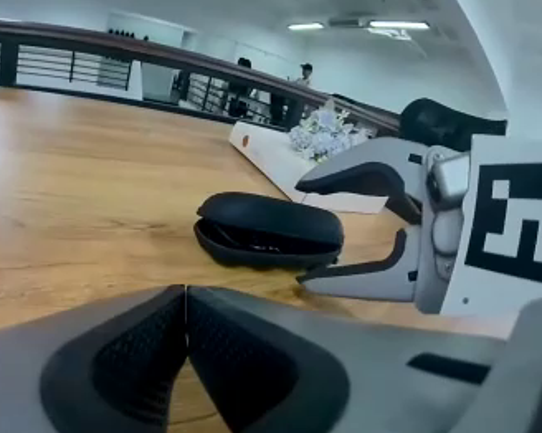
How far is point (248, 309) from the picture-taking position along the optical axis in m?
0.097

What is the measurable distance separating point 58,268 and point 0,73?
90.4cm

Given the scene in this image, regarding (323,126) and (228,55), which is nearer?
(323,126)

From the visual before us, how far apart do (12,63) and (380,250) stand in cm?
113.7

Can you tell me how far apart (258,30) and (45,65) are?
506.5 centimetres

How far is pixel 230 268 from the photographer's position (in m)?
0.240

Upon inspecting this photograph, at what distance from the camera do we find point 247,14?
4.748 meters

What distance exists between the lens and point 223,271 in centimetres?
23.3

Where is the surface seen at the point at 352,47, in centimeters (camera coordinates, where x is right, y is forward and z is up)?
(207.1, 500.1, 362.0)

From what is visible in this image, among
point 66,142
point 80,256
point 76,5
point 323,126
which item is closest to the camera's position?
point 80,256

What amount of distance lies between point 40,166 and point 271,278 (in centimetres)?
31.2

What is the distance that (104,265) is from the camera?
174 millimetres

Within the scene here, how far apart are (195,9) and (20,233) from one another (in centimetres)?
613.9

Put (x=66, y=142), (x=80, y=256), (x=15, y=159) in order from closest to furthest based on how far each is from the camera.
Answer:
(x=80, y=256)
(x=15, y=159)
(x=66, y=142)

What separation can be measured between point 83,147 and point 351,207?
19.27 inches

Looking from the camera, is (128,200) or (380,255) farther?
(380,255)

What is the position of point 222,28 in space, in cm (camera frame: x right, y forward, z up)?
(-86.6, 472.1, 429.9)

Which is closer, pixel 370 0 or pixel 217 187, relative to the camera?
pixel 217 187

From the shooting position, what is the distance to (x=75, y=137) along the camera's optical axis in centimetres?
32.5

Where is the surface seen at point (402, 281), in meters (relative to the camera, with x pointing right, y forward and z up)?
(0.089, 0.174, -0.045)

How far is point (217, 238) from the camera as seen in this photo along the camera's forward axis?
0.755ft

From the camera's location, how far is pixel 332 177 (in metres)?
0.218

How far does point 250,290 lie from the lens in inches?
8.99
